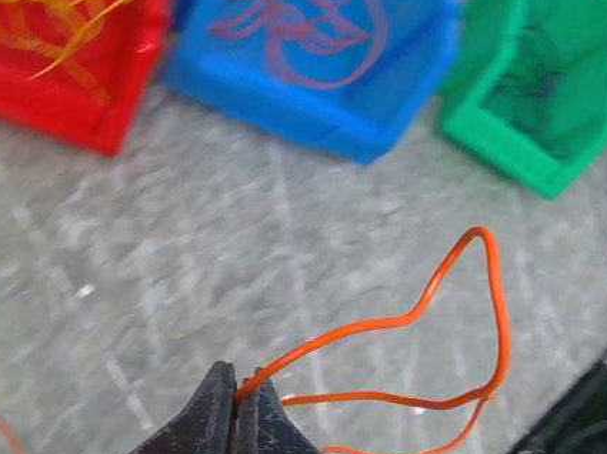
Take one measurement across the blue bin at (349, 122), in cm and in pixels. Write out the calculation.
Physical span ≈ 16.7 cm
Edge pixels: (167, 61), (452, 61)
Span in the image = 452 − 167 = 285 px
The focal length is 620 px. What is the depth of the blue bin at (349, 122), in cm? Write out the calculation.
Depth = focal length × physical span / span in the image = 620 × 16.7 / 285 = 36.3 cm
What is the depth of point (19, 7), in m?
0.361
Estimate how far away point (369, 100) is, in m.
0.418
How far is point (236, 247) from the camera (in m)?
0.403
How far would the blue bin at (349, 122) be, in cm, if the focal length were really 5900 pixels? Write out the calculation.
Depth = focal length × physical span / span in the image = 5900 × 16.7 / 285 = 345.7 cm
